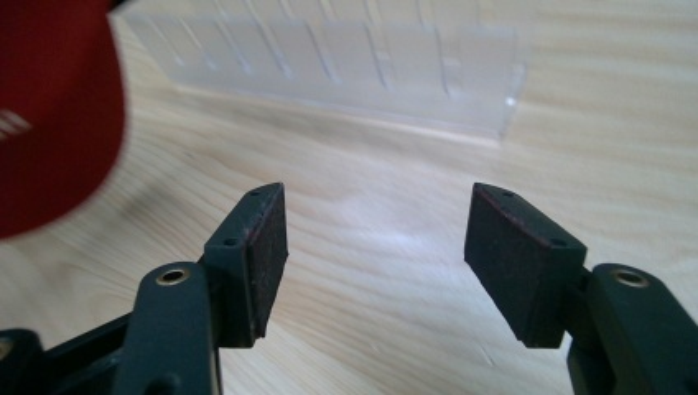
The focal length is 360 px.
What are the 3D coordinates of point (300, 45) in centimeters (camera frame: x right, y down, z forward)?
(-2.9, -9.3, 21.8)

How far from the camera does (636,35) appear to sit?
0.231 m

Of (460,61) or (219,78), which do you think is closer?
(460,61)

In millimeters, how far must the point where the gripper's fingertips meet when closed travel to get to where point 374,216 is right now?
89

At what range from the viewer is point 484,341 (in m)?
0.154

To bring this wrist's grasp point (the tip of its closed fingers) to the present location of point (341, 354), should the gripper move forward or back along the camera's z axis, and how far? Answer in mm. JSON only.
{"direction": "forward", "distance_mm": 52}

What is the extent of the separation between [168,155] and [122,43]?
240 millimetres

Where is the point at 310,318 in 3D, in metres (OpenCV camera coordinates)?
(-0.019, 0.060, 0.177)

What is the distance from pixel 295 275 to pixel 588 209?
0.152m

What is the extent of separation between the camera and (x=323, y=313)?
0.177 m

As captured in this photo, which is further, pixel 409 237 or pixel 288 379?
pixel 409 237

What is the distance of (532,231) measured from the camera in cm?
7.5

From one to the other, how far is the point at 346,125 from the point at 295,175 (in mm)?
50

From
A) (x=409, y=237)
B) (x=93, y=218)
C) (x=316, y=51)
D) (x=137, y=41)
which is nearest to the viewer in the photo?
(x=409, y=237)

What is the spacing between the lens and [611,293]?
2.43 inches

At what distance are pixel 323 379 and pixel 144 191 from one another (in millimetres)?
190

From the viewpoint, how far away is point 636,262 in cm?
15.7

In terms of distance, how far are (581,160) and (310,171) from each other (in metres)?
0.155

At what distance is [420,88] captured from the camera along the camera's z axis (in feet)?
0.665

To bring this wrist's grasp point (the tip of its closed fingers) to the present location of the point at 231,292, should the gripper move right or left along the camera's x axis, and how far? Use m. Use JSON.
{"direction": "left", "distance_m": 0.032}

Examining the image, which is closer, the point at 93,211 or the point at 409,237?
the point at 409,237

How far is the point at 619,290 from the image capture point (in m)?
0.062

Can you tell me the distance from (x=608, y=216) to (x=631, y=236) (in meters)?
0.013

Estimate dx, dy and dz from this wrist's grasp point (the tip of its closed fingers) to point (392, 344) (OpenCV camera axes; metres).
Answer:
(0.011, 0.060, 0.049)

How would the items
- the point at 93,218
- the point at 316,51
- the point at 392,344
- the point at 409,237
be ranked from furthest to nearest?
the point at 93,218
the point at 316,51
the point at 409,237
the point at 392,344

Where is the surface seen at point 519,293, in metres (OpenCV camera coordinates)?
(0.038, 0.021, 0.078)

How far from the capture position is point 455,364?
15.2 centimetres
